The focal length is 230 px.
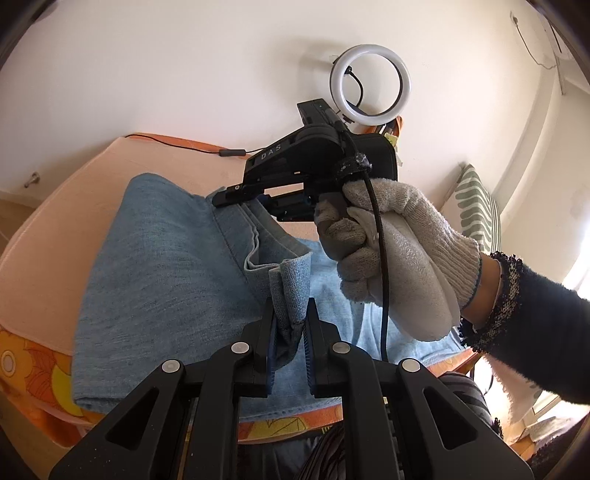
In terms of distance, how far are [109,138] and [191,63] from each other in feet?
0.935

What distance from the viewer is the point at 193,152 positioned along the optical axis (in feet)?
1.468

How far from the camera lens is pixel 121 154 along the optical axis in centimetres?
33.9

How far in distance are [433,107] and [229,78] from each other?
1.837 ft

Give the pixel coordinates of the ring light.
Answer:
(370,80)

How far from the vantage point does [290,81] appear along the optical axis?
41.9 cm

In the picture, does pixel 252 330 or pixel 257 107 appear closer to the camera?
pixel 252 330

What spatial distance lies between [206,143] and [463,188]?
2.869 feet

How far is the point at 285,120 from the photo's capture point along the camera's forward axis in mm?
491

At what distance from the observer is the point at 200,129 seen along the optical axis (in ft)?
1.522

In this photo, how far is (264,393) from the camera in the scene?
63 millimetres

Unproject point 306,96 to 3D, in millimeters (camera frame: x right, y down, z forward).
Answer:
(36, -346, 453)

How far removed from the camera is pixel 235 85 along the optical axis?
0.405m

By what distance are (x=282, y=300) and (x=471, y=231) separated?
787 mm

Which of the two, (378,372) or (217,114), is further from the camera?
(217,114)

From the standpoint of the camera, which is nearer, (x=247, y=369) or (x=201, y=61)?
(x=247, y=369)

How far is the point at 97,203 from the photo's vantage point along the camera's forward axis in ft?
0.773

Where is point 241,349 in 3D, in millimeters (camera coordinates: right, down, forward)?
(-18, 37, 74)

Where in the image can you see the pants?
(155, 259)
